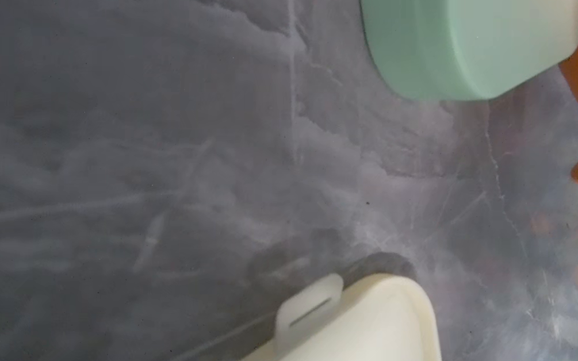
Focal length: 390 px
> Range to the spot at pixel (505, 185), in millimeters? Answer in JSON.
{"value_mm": 173}
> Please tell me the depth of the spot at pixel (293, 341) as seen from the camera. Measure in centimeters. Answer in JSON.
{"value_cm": 10.7}
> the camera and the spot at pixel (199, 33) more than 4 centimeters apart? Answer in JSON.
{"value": true}
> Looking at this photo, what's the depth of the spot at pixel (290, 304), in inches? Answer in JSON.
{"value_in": 4.1}
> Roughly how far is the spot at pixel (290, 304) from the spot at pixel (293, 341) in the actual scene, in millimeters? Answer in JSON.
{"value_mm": 10}
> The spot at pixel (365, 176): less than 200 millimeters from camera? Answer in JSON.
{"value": true}
